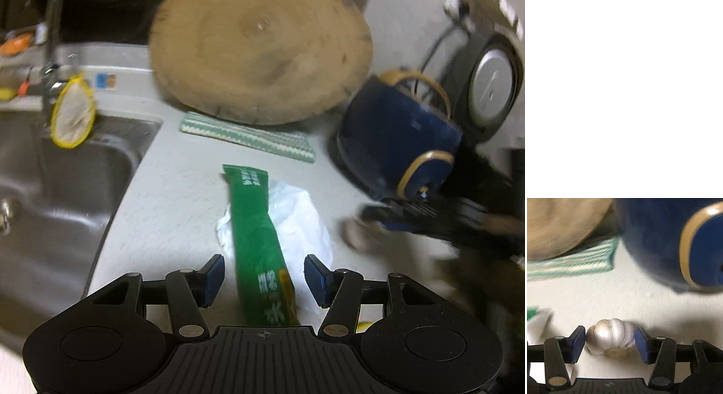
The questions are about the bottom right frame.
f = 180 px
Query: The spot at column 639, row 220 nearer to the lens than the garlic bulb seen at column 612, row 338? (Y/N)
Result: N
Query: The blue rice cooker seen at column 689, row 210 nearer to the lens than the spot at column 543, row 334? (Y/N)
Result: Y
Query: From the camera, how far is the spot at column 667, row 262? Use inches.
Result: 6.9 in
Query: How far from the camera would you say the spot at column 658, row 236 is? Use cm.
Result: 15.8 cm
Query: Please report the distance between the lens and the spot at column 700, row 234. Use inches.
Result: 5.1 in
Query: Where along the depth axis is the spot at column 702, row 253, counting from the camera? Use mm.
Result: 143 mm
